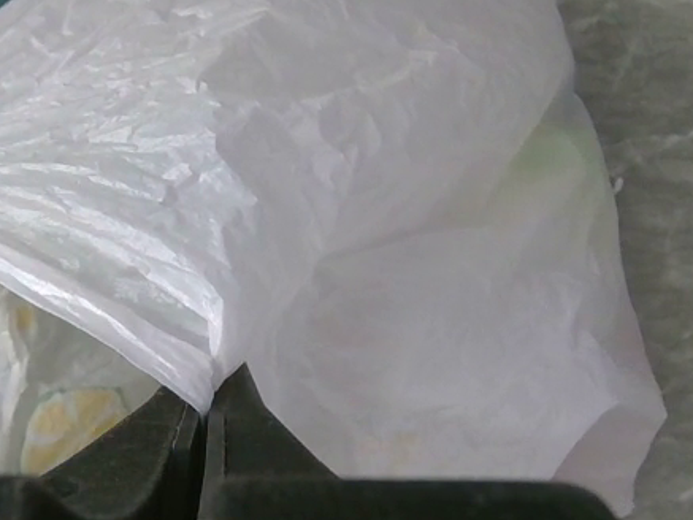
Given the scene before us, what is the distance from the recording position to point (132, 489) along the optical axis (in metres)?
0.070

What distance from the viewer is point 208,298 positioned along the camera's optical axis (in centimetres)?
13.9

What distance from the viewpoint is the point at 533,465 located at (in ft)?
0.965

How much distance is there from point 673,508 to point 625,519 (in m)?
0.022

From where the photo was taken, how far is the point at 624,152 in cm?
36.7

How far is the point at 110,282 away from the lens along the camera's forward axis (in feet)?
0.454

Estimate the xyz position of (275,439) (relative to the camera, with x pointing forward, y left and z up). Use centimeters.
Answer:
(9.0, 1.0, -2.4)

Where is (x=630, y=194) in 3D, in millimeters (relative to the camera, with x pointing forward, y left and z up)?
(366, -139, 33)

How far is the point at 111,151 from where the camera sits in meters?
0.157

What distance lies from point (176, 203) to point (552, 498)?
128 mm

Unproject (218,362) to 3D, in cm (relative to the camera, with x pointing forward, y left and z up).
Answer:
(12.5, 2.4, -1.9)

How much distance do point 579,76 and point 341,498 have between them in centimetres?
37.2

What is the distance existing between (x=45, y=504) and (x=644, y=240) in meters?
0.369

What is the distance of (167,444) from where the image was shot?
0.086 m

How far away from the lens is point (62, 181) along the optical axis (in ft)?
0.493

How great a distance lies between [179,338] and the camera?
0.131 m
